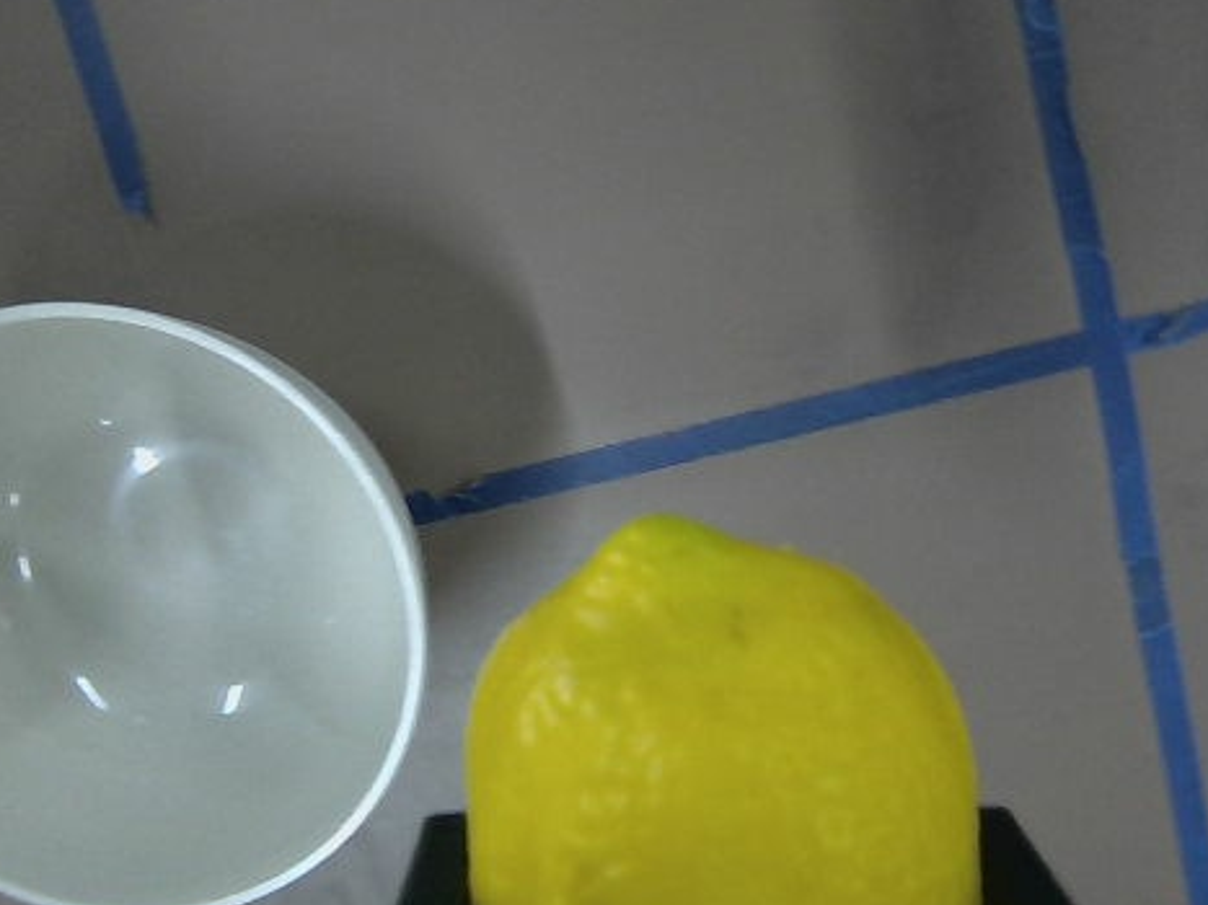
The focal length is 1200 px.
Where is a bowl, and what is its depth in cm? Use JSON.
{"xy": [112, 593], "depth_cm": 35.0}
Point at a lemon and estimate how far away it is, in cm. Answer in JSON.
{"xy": [720, 774], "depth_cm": 14.0}
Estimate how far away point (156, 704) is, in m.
0.350
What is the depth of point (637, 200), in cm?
32.1
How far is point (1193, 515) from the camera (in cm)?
33.4
